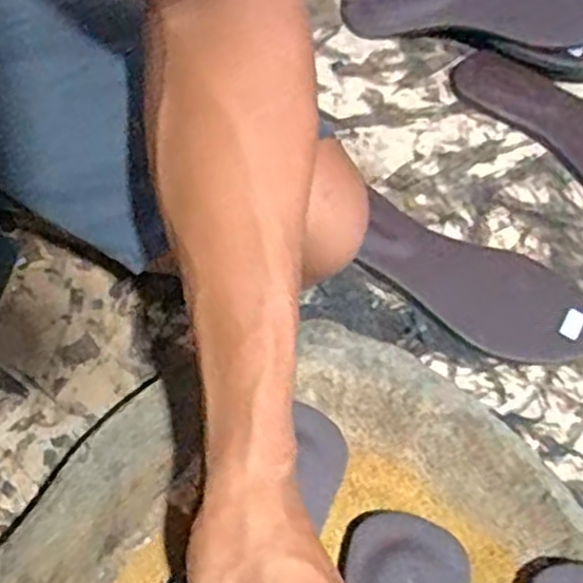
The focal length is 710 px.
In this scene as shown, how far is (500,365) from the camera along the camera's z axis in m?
0.581

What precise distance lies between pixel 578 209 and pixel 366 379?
0.315 m

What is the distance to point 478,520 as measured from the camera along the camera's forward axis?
1.448ft

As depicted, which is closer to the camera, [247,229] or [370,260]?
[247,229]

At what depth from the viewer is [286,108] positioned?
0.328 meters

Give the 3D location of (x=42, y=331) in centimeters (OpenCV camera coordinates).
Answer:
(-19.2, 3.1, 52.2)

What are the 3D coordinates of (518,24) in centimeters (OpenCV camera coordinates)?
(19.9, -24.3, 73.5)

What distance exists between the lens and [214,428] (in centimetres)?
32.7

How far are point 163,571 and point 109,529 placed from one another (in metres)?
0.039

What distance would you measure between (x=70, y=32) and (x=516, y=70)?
45.2 centimetres

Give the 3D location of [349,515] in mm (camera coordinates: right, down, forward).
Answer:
(32, 133, 427)

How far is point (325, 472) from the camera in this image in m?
0.425

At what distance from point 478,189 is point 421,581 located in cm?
36.4

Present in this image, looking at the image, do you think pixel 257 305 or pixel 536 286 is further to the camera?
pixel 536 286

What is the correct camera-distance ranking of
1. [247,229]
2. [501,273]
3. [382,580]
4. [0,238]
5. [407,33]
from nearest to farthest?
[247,229] < [382,580] < [0,238] < [501,273] < [407,33]

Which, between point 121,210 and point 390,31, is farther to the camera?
point 390,31

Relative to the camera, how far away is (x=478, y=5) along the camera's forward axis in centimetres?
74.6

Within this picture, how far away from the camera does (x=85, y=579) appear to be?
1.206ft

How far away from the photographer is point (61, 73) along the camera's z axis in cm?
43.2

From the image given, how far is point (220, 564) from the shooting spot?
31.0 cm

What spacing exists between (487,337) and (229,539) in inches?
13.05

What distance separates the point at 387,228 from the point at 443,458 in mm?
217

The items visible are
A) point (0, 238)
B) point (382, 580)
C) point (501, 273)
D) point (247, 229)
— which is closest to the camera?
point (247, 229)
